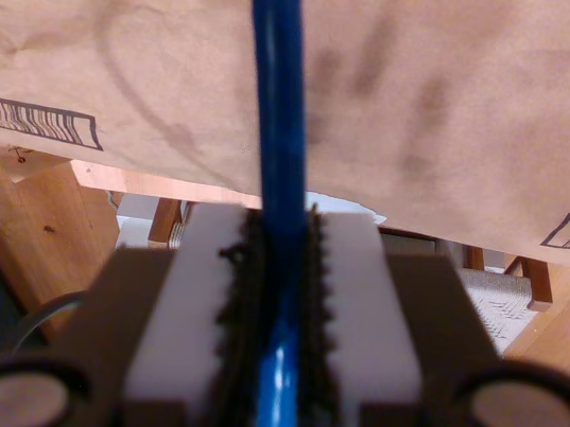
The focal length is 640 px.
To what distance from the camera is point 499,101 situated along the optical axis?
33.2 centimetres

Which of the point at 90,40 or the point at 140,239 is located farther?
the point at 140,239

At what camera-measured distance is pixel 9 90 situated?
353 millimetres

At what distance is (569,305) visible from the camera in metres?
1.985

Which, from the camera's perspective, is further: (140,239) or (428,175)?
(140,239)

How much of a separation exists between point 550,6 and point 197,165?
0.203 metres

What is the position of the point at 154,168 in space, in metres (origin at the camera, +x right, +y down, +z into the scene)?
(-0.079, -0.027, 0.393)

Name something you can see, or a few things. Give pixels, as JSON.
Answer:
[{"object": "cable", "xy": [277, 77]}]

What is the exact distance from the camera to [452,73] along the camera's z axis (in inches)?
12.75

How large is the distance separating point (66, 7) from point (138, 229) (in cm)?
159.8

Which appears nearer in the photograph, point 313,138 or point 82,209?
point 313,138

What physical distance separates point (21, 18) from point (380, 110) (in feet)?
0.606

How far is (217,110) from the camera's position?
1.131 feet

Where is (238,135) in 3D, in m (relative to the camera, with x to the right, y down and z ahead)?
(-0.026, -0.043, 0.355)

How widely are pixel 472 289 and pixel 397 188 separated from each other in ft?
3.467

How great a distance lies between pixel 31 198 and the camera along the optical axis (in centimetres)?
200.1

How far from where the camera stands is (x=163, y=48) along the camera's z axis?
0.321 meters

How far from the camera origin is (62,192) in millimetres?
1952
